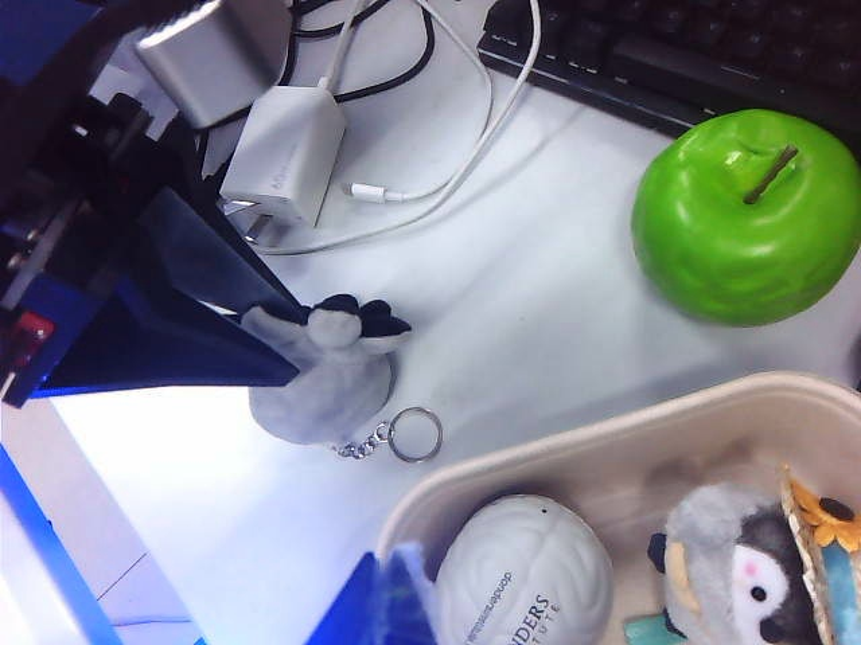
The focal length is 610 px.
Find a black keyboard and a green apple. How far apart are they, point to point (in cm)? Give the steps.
Black keyboard: pixel (662, 63), depth ~ 27.8 cm
Green apple: pixel (745, 227), depth ~ 21.0 cm
Difference in the image plane ~ 8.4 cm
Depth difference = 27.8 - 21.0 = 6.8 cm
Total distance = sqrt(difference in the image plane**2 + depth difference**2) = sqrt(8.4**2 + 6.8**2) = 10.8 cm
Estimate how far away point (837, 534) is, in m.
0.181
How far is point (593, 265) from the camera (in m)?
0.289
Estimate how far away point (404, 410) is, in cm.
28.5
